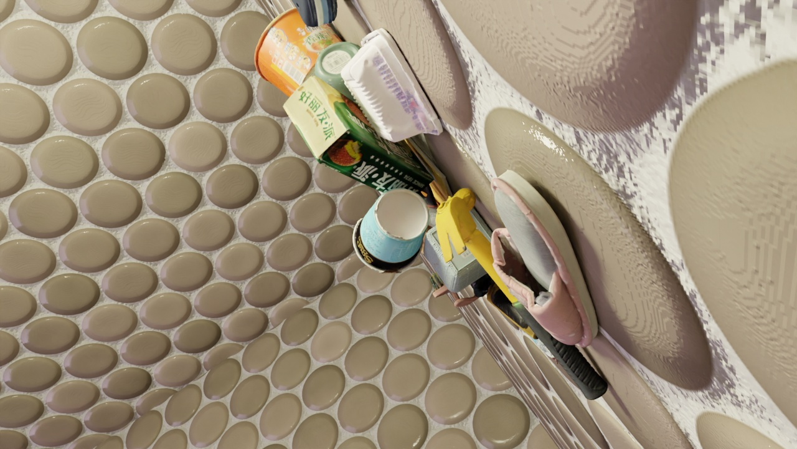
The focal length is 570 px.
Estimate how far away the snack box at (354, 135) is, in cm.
82.0
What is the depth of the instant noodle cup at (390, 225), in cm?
83.8
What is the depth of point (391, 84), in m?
0.680
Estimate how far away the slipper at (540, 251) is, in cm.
55.5
